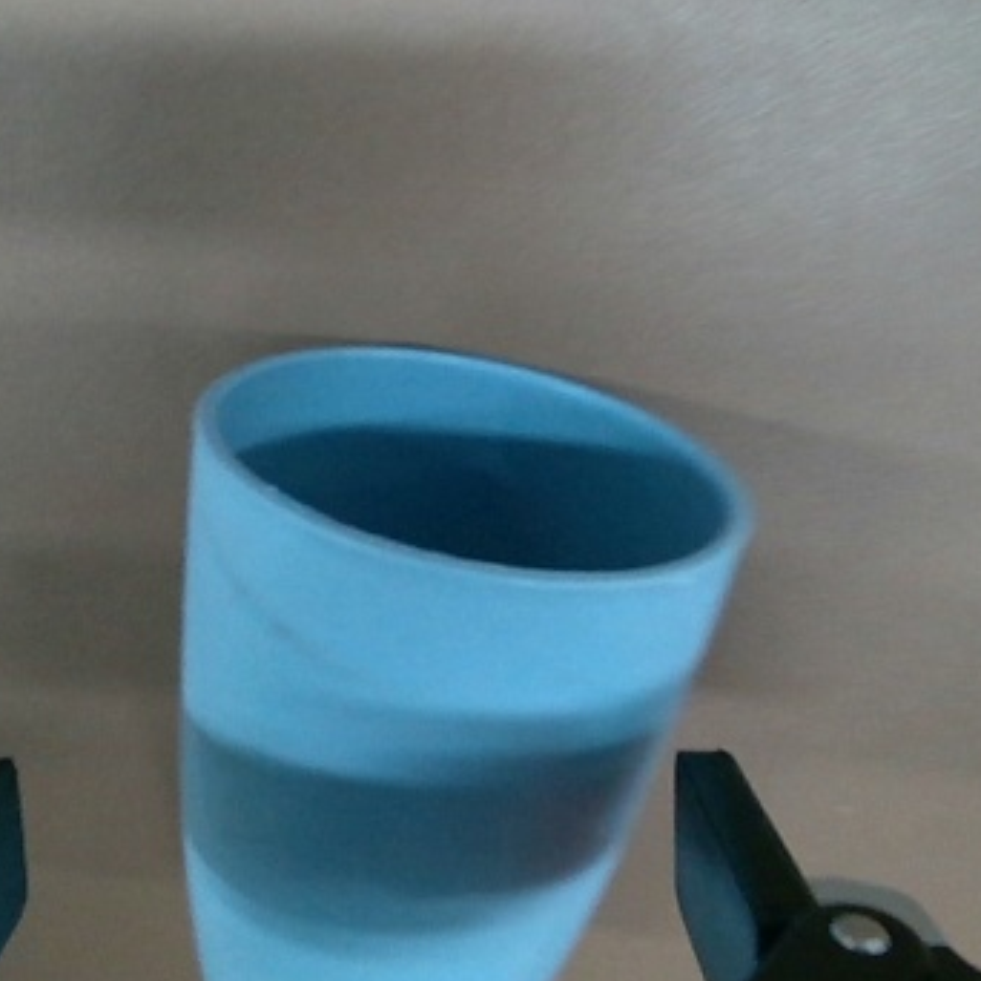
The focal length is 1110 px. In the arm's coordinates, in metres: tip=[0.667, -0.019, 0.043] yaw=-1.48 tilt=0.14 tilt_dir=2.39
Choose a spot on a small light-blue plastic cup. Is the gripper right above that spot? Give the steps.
Small light-blue plastic cup: pixel (342, 795)
Where the gripper would land: (349, 772)
Gap right in the picture ≈ 0.003 m
Gap up in the picture ≈ 0.012 m, ignoring height (the point only appears below the landing spot because of the viewpoint)
Picture right, in the arm's axes = (cos(yaw), sin(yaw)) = (cos(-1.48), sin(-1.48)) = (0.091, -0.996)
Picture up, in the arm's axes = (-sin(yaw), cos(yaw)) = (0.996, 0.091)
Move = gap right × picture right + gap up × picture up = 0.003 × (0.091, -0.996) + 0.012 × (0.996, 0.091) = (0.012, -0.002) m
Target = tip + move = (0.667, -0.019) + (0.012, -0.002) = (0.679, -0.021) m
Length of the move = √(0.012² + (-0.002)²) = 0.012 m
Lined up (within 0.02 m)? 0.012 < 0.02, so yes
